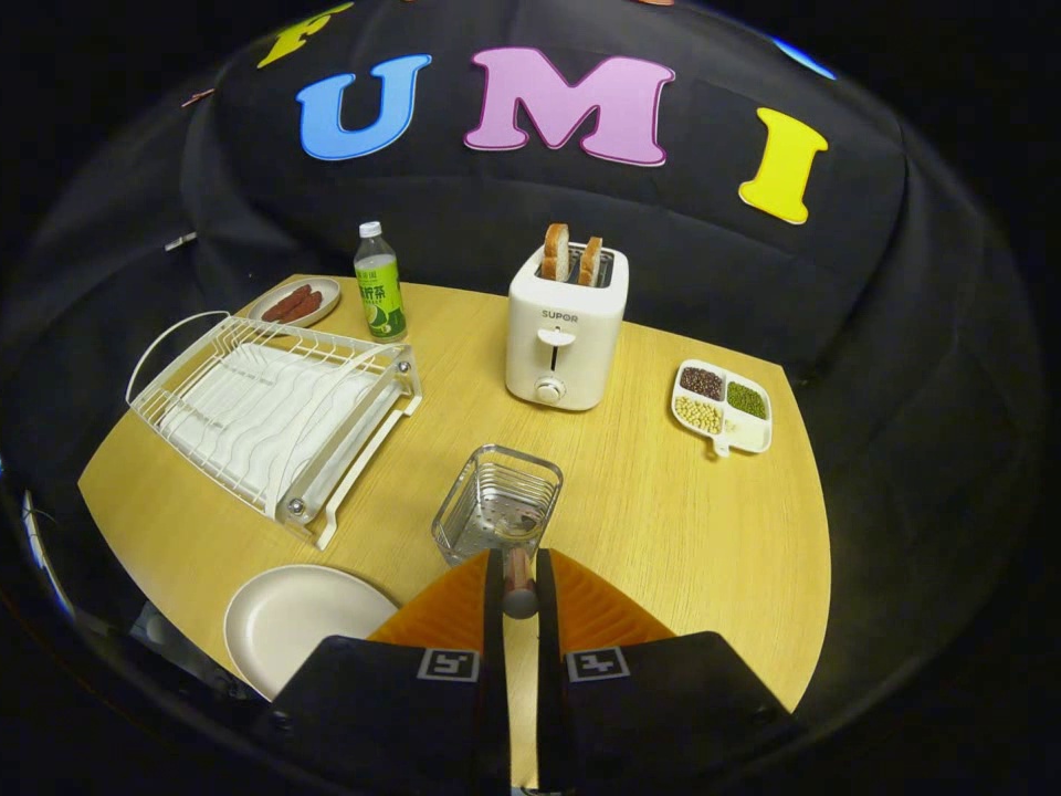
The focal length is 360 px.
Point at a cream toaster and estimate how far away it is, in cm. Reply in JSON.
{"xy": [566, 313], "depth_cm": 32.9}
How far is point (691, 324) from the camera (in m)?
0.67
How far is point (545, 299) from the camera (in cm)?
33.1
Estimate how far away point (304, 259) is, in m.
0.71
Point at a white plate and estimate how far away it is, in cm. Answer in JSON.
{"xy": [301, 604], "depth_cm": 22.8}
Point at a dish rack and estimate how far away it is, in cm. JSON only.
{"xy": [281, 399], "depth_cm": 39.6}
